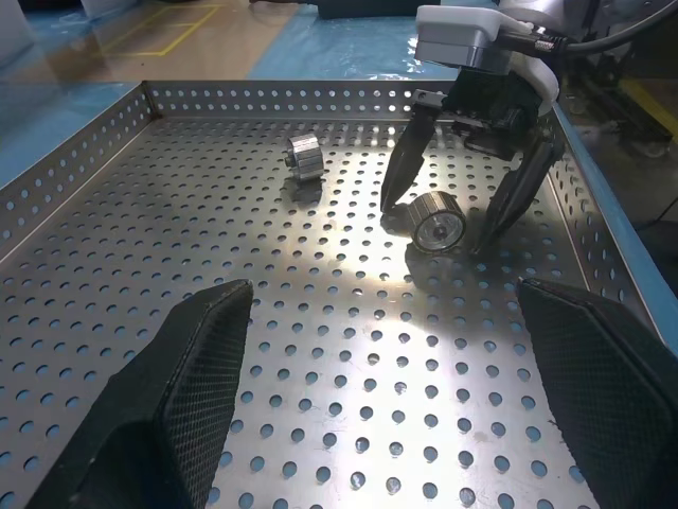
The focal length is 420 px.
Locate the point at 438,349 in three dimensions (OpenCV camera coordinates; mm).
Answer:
(50, 47, 214)

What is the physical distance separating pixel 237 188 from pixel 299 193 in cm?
5.2

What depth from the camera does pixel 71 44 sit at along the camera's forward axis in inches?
26.88

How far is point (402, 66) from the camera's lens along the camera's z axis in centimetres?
50.5

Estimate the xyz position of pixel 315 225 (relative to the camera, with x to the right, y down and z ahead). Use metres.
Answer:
(-0.018, -0.023, 0.297)

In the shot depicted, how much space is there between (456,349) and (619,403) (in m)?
0.15

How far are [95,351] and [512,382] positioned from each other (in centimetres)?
21.9

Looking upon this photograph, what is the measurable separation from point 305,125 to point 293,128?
0.01 metres

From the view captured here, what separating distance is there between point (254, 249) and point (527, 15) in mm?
216

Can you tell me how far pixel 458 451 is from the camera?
0.578ft

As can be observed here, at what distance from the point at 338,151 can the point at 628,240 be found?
233mm

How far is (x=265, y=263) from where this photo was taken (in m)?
0.27

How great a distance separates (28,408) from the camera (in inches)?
8.00

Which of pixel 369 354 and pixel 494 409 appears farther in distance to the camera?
pixel 369 354

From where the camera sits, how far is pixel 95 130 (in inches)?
14.48

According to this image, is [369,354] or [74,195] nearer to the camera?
[369,354]

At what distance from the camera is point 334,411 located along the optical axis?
0.636 ft

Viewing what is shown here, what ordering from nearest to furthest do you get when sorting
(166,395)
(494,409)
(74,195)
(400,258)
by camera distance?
(166,395) → (494,409) → (400,258) → (74,195)

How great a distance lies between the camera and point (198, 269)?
0.883ft

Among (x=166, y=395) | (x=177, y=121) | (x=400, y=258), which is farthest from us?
(x=177, y=121)

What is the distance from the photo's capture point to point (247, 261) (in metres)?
0.27

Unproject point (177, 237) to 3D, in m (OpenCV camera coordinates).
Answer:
(-0.117, -0.015, 0.295)

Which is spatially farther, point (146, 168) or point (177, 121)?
point (177, 121)
